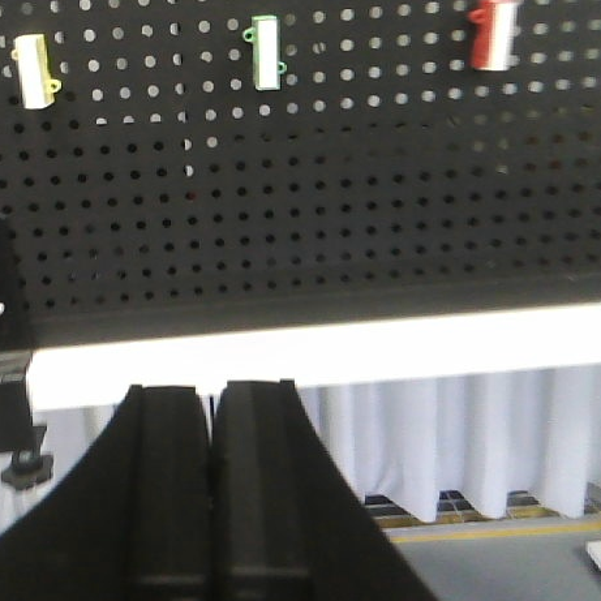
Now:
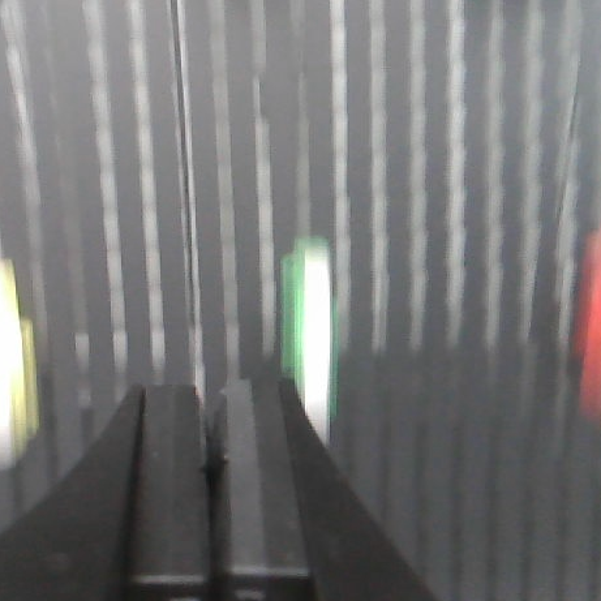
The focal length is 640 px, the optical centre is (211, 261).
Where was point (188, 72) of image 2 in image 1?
out of view
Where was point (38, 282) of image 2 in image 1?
out of view
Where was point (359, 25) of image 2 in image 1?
out of view
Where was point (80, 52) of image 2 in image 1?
out of view
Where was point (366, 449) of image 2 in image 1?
[308, 60]
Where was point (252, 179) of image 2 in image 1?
out of view
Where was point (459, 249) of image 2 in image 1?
out of view
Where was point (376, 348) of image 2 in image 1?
out of view
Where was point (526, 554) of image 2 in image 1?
[429, 140]
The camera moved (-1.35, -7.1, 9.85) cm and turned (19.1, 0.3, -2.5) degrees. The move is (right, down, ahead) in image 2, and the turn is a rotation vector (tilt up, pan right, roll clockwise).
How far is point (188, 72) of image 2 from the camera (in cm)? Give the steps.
In image 1: out of view, so can't triangulate
Estimated depth ≈ 27.5 cm
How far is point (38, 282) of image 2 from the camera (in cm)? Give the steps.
In image 1: out of view, so can't triangulate
Estimated depth ≈ 27.8 cm
